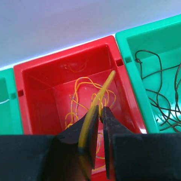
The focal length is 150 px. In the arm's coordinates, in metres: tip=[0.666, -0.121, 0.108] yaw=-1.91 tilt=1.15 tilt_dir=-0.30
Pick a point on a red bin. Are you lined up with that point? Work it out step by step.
Red bin: pixel (37, 98)
Going straight down, the gripper lands at: (106, 116)
Error right in the image ≈ -0.078 m
Error up in the image ≈ 0.017 m
Image right, in the arm's axes = (cos(yaw), sin(yaw)) = (cos(-1.91), sin(-1.91)) = (-0.333, -0.943)
Image up, in the arm's axes = (-sin(yaw), cos(yaw)) = (0.943, -0.333)
Move = error right × image right + error up × image up = -0.078 × (-0.333, -0.943) + 0.017 × (0.943, -0.333) = (0.042, 0.068) m
New position = tip + move = (0.666, -0.121) + (0.042, 0.068) = (0.708, -0.053) m
Length of the move = √(0.042² + 0.068²) = 0.080 m
Lined up (within 0.02 m)? 0.080 ≥ 0.02, so no
